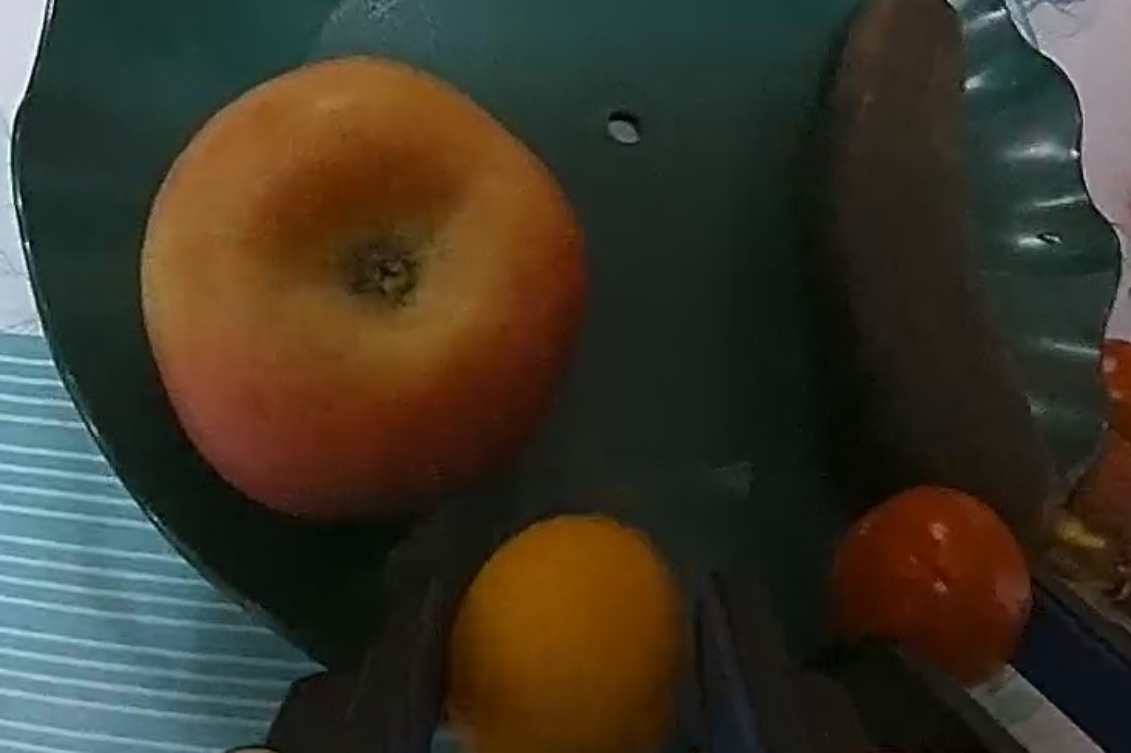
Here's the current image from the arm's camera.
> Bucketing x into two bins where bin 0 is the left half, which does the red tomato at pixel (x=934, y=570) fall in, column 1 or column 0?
Column 1.
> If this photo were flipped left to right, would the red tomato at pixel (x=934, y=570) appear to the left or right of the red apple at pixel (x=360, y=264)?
Left.
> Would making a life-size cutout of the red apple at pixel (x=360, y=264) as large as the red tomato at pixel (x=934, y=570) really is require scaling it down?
Yes.
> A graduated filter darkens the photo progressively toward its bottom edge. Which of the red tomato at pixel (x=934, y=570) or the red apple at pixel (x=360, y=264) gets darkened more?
The red tomato.
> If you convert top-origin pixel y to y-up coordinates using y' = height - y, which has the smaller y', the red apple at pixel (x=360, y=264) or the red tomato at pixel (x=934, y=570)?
The red tomato.
